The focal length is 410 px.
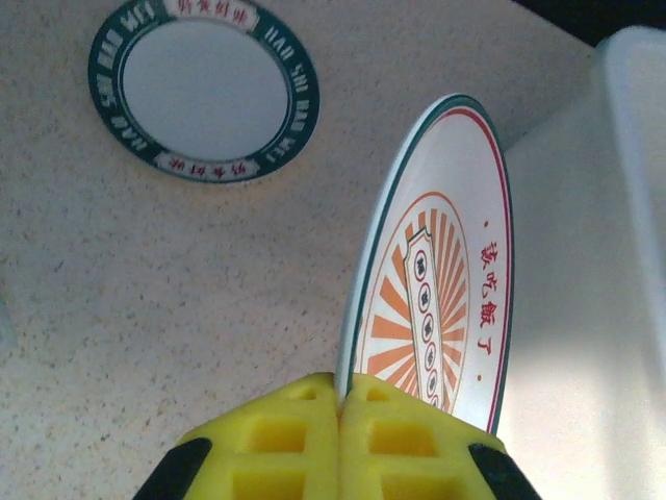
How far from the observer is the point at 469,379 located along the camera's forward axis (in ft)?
0.62

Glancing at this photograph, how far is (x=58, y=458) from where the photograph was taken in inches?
9.93

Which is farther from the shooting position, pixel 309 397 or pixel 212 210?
pixel 212 210

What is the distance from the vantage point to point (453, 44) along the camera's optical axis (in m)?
0.44

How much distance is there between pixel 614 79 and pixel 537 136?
74 millimetres

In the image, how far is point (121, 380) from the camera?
0.27 metres

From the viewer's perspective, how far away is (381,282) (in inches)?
4.68

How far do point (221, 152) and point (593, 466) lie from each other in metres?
0.33

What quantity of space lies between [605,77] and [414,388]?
208 millimetres

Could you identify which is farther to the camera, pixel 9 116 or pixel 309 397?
pixel 9 116

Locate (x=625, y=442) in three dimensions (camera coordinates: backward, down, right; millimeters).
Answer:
(-211, 101, 154)

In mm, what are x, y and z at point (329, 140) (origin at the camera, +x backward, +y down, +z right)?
(-365, -98, -3)

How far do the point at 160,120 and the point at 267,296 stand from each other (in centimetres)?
16.2

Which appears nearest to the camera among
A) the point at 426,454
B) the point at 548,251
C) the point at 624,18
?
the point at 426,454

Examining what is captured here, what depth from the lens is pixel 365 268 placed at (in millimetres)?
90

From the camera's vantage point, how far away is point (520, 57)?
0.47 m

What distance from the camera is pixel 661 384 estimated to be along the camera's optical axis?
0.629 ft

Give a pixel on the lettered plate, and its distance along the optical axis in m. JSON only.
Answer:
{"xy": [203, 92], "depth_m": 0.333}
